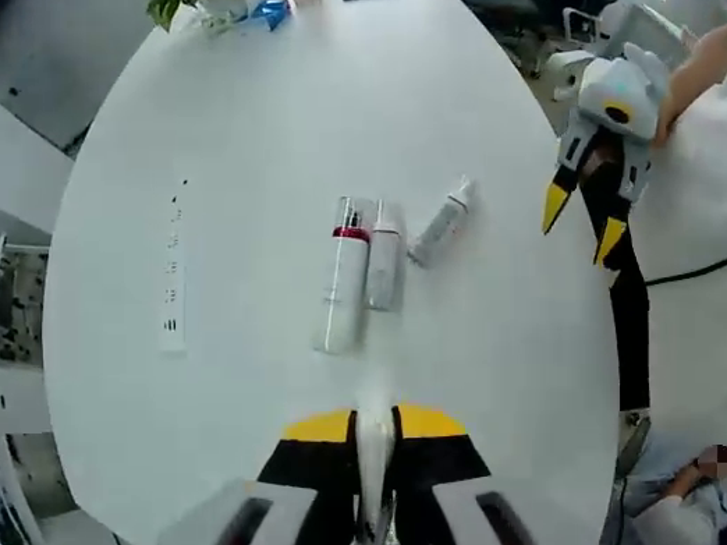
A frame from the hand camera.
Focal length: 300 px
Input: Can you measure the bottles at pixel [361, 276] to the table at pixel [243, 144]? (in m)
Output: About 0.288 m
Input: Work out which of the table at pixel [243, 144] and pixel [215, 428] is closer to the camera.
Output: Pixel [215, 428]
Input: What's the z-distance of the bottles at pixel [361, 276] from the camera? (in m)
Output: About 0.295 m
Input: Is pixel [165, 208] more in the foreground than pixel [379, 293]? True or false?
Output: False
